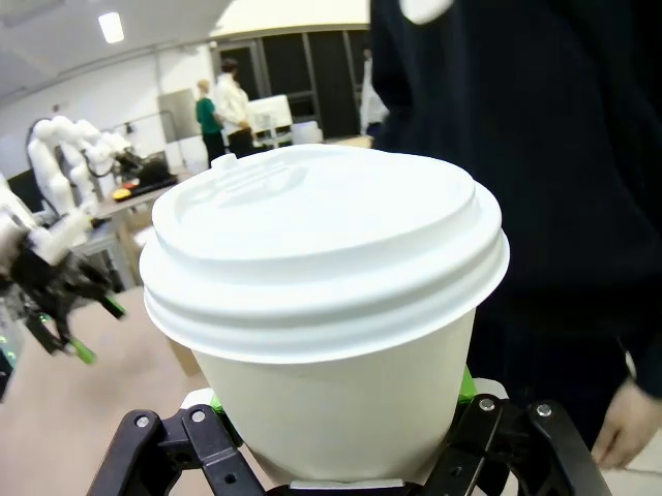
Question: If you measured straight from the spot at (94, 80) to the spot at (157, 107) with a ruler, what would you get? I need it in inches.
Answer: Around 48.2 in

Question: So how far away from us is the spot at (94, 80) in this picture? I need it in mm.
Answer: Around 4706 mm

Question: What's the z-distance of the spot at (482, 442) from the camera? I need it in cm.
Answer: Around 8.3 cm

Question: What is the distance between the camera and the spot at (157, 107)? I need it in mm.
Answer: Around 5361 mm

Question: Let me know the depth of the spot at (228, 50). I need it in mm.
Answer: Around 5516 mm

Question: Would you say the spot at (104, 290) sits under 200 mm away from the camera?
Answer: Nope

